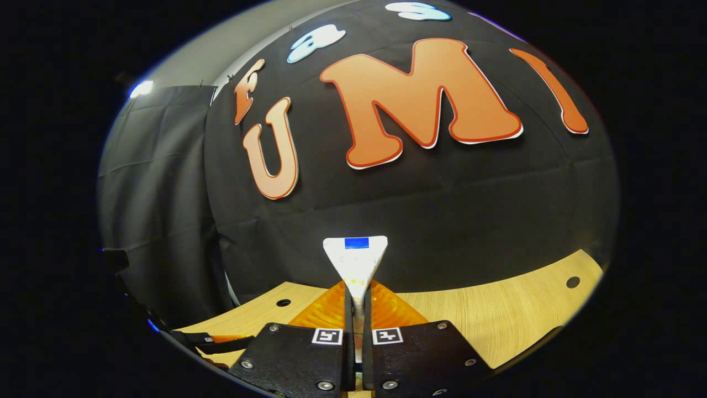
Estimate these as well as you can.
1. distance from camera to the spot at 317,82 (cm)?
36.3 centimetres, roughly.
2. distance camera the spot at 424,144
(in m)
I'd say 0.315 metres.
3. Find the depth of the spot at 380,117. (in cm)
Maybe 33.4 centimetres.
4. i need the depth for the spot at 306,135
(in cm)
I'd say 43.5 centimetres.
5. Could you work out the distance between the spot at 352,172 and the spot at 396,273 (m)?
Close to 0.313 metres.
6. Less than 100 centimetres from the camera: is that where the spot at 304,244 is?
yes
